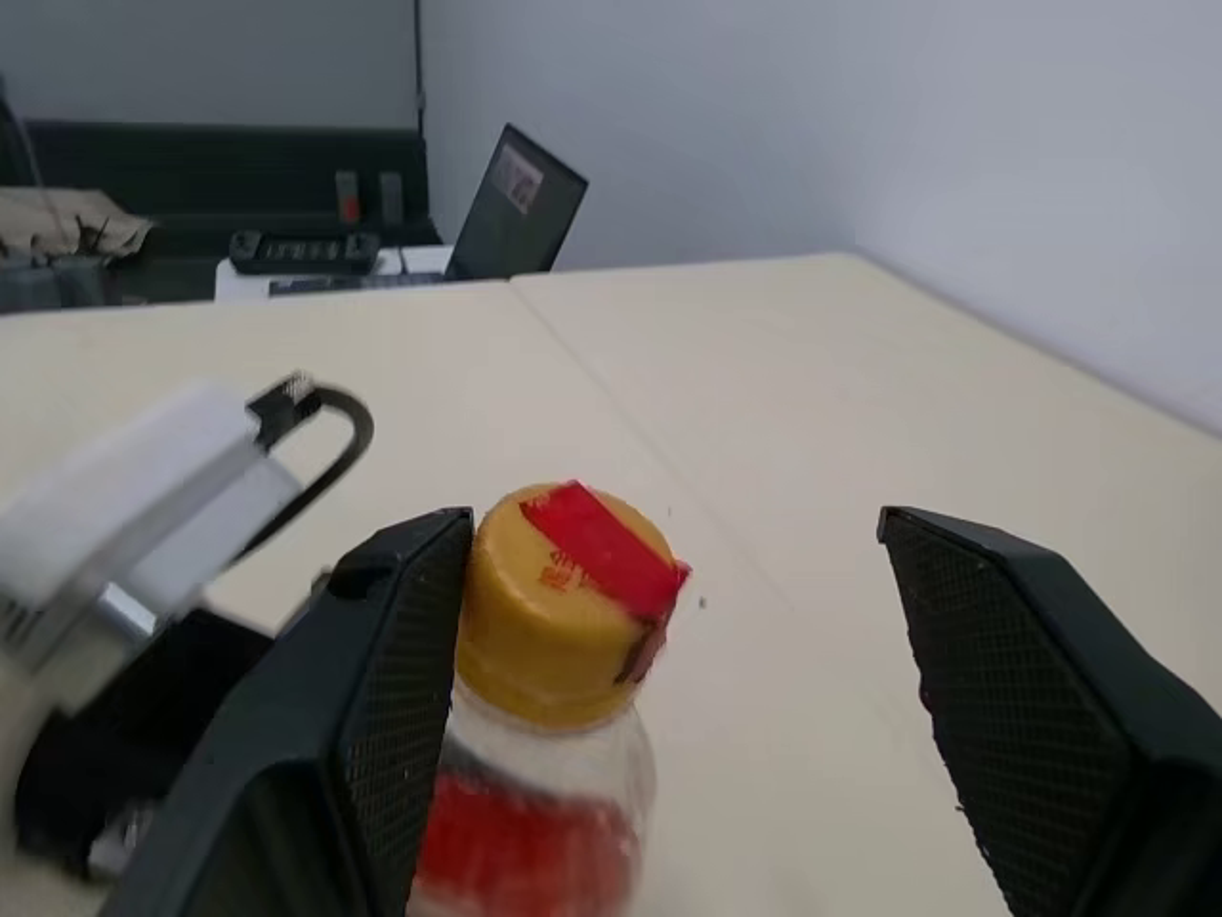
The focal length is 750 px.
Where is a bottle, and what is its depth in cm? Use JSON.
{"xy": [575, 797], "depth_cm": 12.2}
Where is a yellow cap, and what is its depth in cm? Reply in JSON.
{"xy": [548, 650], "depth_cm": 9.2}
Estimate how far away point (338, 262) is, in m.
1.022
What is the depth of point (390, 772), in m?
0.069
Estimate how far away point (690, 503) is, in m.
0.410
